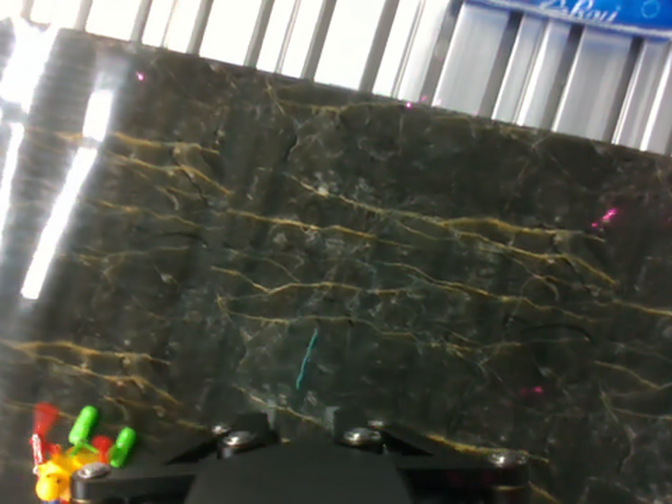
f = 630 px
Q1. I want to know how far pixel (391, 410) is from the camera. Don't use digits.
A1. Forty-two centimetres.

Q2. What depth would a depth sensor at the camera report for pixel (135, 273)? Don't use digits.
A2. Forty-three centimetres.

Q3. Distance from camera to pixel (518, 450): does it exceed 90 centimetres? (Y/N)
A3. N.

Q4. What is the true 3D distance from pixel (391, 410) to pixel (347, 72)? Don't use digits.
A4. Twenty-three centimetres.

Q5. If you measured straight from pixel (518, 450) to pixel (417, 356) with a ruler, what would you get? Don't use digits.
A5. Nine centimetres.

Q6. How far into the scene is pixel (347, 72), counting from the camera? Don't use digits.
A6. Forty-two centimetres.

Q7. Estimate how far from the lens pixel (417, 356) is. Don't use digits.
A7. Forty-two centimetres.

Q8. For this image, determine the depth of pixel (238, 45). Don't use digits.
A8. Forty-two centimetres.

